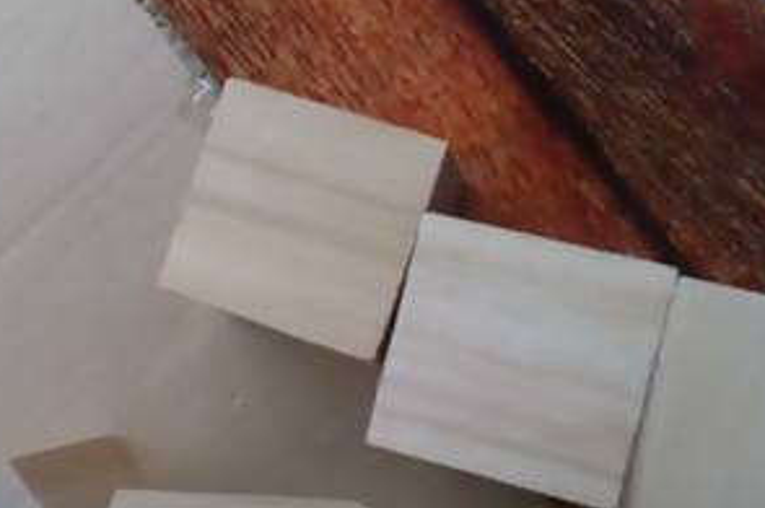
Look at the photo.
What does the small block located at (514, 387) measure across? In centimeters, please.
6.0 centimeters
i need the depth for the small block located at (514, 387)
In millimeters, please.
277 millimeters
